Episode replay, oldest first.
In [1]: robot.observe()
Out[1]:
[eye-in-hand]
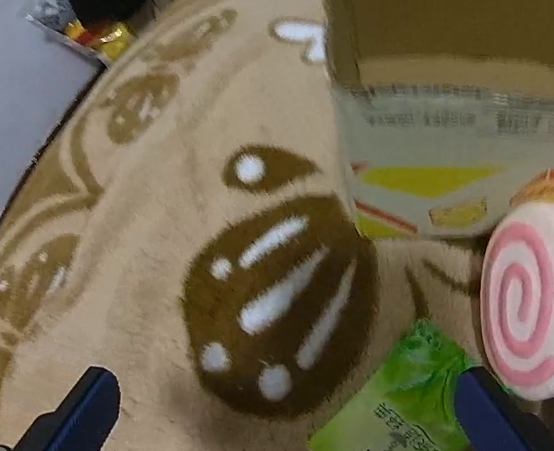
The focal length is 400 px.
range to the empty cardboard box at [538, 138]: 4.4 inches
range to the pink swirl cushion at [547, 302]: 4.7 inches
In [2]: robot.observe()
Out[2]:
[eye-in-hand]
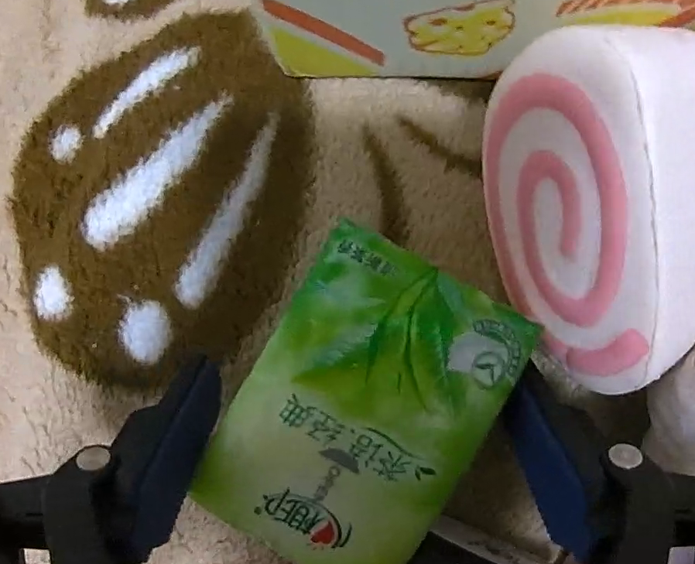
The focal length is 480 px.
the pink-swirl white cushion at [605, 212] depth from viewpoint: 3.2 inches
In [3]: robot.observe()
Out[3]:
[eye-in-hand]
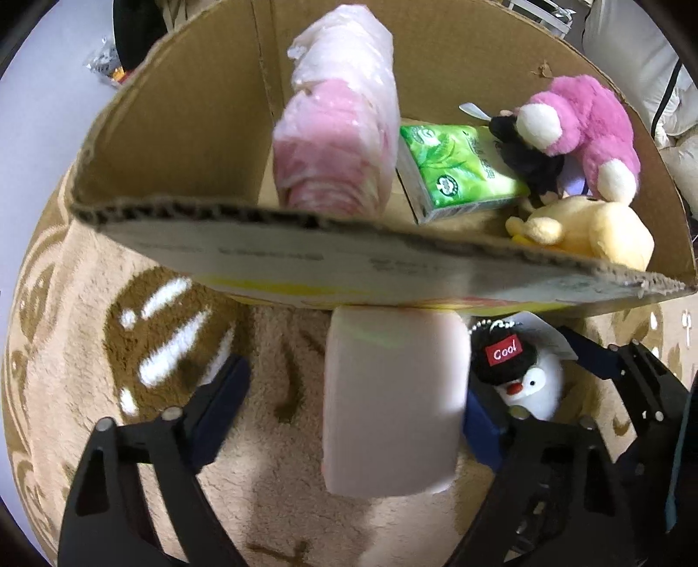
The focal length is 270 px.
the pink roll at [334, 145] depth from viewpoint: 1.8 inches
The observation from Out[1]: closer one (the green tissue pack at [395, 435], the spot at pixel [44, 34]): the green tissue pack at [395, 435]
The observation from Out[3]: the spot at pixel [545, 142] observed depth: 3.0 inches
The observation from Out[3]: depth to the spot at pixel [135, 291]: 5.0 inches
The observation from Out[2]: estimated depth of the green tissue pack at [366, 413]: 3.8 inches
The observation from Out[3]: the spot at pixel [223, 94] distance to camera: 2.9 inches
